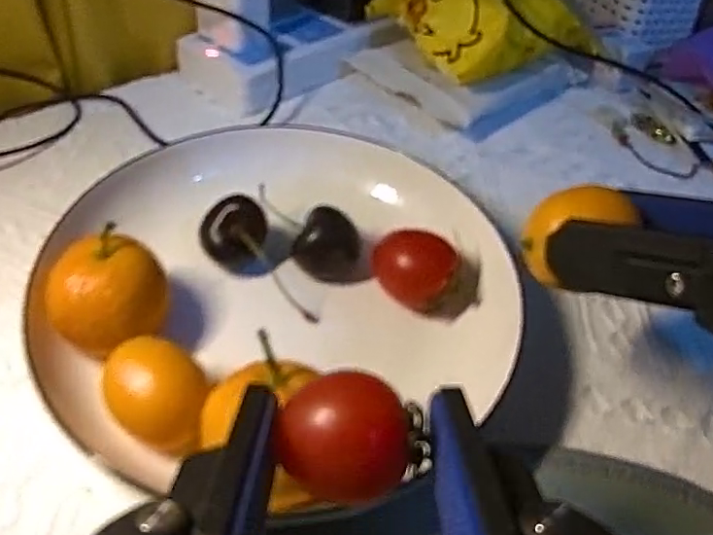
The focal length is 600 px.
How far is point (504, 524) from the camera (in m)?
0.076
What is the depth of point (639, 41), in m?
0.371
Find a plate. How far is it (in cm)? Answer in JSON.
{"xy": [161, 194], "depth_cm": 24.4}
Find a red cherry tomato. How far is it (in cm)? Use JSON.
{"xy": [340, 435], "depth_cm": 10.4}
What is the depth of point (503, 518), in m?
0.077
